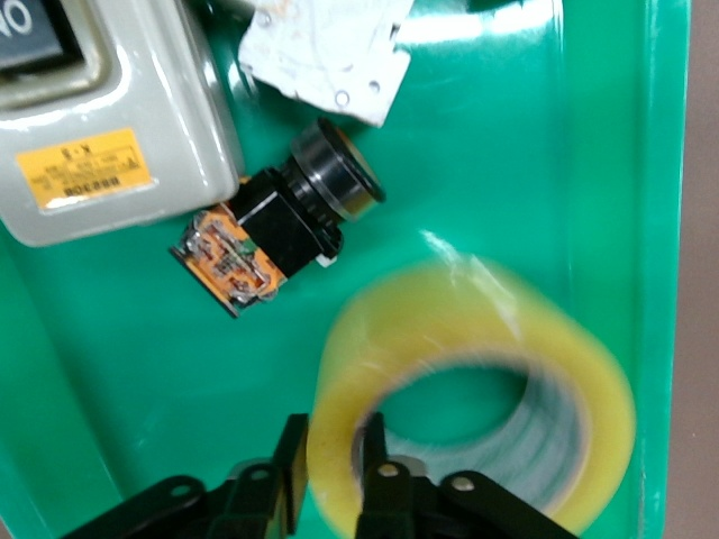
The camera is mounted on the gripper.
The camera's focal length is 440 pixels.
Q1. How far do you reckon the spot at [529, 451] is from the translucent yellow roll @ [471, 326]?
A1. roughly 8.5 centimetres

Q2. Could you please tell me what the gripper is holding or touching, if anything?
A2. One of its fingers reaches into the hole of the roll of tape while the other is outside it, so the jaws are around the roll's wall.

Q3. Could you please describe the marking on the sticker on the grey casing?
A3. Small dark printed text

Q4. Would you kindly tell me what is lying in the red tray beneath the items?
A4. The tray beneath the items is actually green, not red.

